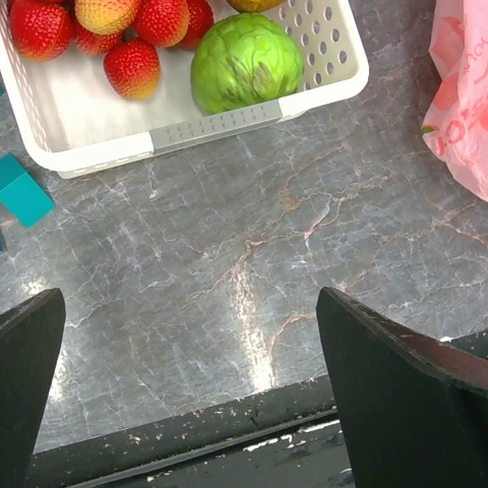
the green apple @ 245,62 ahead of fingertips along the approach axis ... 17.4 cm
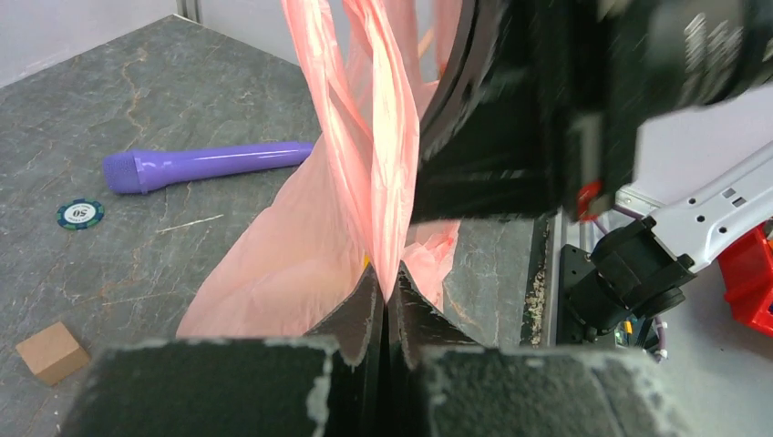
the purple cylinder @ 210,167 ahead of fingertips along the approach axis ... 25.9 cm
